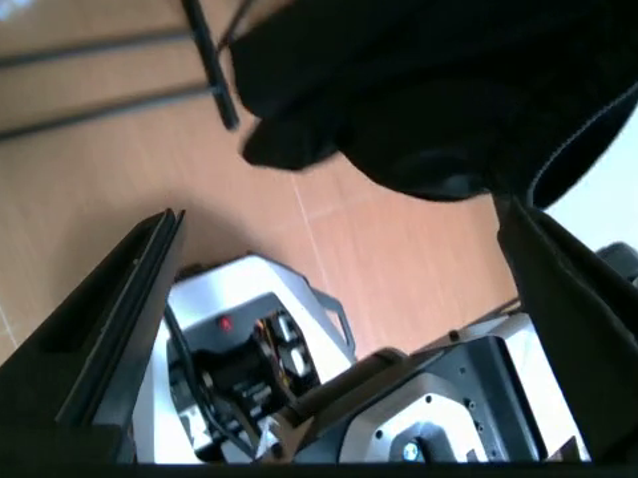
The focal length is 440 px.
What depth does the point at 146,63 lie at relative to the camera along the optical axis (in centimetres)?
117.6

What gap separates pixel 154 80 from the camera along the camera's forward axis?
1.186 meters

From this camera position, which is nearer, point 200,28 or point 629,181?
point 200,28

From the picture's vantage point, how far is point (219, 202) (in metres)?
1.253

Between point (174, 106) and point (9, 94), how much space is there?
1.275 ft

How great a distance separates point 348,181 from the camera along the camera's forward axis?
145.9 centimetres

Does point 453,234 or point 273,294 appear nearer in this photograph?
point 273,294

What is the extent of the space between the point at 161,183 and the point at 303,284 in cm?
48.4

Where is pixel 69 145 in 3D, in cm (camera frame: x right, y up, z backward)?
(-63.3, 23.8, -108.4)

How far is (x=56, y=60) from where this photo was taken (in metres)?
1.078

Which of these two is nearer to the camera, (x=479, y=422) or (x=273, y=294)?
(x=479, y=422)

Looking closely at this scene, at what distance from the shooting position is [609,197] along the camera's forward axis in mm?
1518

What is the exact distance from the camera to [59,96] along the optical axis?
3.538 ft

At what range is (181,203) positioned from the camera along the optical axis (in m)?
1.202

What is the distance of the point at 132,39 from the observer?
1.160m

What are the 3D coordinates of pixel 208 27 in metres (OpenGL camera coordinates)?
(-0.317, 0.604, -1.226)

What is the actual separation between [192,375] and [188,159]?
1.952ft

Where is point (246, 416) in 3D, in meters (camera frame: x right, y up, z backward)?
(-0.159, -0.386, -0.942)

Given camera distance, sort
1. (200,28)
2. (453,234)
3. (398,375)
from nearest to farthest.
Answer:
(398,375) → (200,28) → (453,234)

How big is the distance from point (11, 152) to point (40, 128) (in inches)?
3.49

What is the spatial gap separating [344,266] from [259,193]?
367 millimetres

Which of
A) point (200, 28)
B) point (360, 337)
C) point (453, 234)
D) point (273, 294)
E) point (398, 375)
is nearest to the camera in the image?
point (398, 375)

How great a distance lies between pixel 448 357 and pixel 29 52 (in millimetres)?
1195
